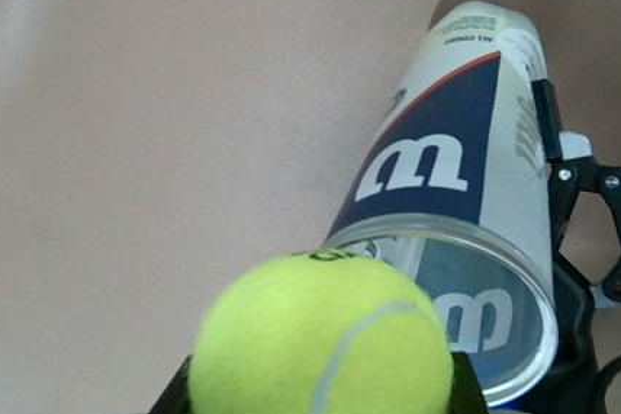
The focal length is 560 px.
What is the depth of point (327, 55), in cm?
35.3
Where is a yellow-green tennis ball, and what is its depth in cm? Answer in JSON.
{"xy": [321, 387], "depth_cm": 11.6}
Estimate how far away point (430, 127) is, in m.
0.20
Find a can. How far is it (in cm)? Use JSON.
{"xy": [446, 201], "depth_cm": 16.7}
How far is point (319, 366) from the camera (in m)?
0.12
